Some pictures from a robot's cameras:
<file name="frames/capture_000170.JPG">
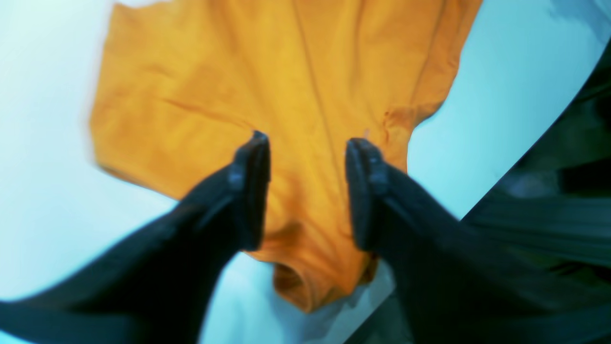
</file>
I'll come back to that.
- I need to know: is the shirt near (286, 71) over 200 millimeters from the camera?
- Yes.
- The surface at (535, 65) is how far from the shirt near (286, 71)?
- Roughly 285 millimeters.
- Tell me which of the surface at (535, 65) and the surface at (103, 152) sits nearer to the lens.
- The surface at (103, 152), it seems.
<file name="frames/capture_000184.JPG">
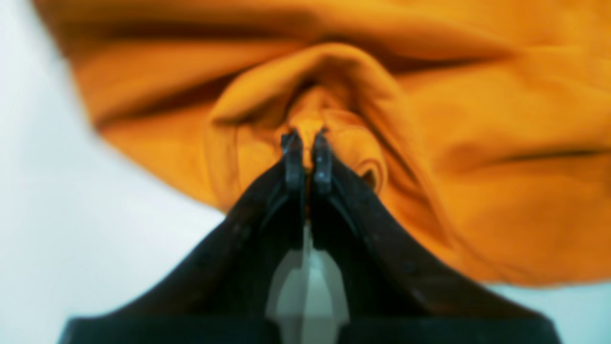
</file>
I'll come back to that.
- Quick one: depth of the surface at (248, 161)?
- I'd estimate 121 millimeters.
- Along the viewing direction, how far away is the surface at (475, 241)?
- 132 millimeters from the camera.
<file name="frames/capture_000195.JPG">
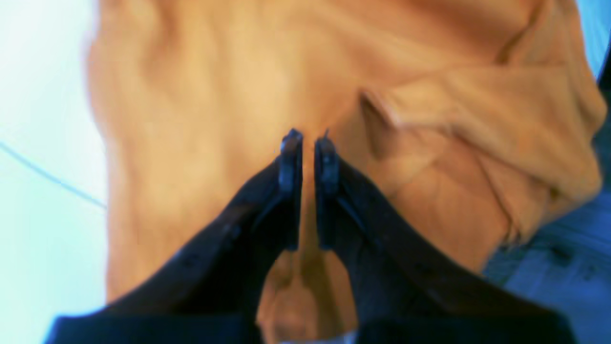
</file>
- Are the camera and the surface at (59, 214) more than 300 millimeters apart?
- No.
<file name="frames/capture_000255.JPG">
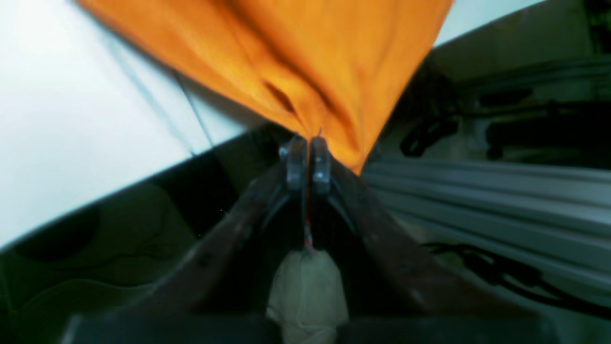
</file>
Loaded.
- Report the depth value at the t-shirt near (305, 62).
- Approximately 123 millimeters.
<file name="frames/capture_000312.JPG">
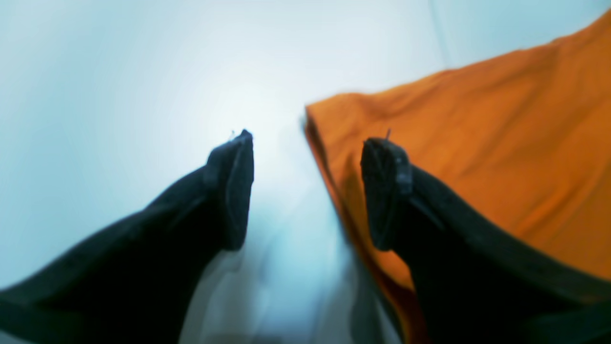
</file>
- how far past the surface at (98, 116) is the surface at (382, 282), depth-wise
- 26 millimeters.
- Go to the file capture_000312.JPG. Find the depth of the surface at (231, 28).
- Its depth is about 130 millimeters.
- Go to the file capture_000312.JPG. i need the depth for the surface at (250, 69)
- Somewhere near 131 millimeters.
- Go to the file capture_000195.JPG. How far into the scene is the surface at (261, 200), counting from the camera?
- The surface at (261, 200) sits about 79 millimeters away.
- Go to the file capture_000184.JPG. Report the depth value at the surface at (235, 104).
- Somewhere near 117 millimeters.
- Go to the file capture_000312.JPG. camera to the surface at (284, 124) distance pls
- The surface at (284, 124) sits about 135 millimeters away.
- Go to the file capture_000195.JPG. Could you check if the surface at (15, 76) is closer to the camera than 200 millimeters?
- Yes.
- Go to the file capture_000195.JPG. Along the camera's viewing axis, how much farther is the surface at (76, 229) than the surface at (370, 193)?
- Close to 56 millimeters.
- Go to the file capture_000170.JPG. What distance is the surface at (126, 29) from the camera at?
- 250 millimeters, roughly.
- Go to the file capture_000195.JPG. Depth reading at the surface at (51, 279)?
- Maybe 139 millimeters.
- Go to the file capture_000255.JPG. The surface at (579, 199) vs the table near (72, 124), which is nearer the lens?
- The table near (72, 124) is closer to the camera.
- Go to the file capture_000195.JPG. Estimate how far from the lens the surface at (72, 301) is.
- It's 143 millimeters away.
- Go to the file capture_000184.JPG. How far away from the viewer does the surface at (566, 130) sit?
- It's roughly 132 millimeters from the lens.
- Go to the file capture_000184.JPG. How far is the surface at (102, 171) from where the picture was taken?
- Close to 118 millimeters.
